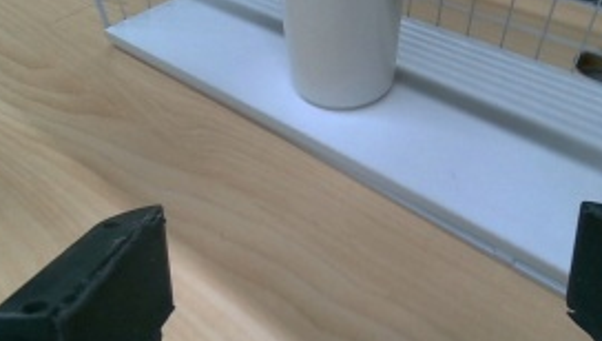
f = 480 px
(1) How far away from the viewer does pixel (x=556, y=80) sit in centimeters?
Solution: about 30.2 cm
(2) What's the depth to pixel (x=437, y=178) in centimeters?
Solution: about 24.7 cm
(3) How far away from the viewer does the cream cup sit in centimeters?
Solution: about 24.4 cm
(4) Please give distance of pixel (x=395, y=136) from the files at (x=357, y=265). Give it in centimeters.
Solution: I can't spot any files.
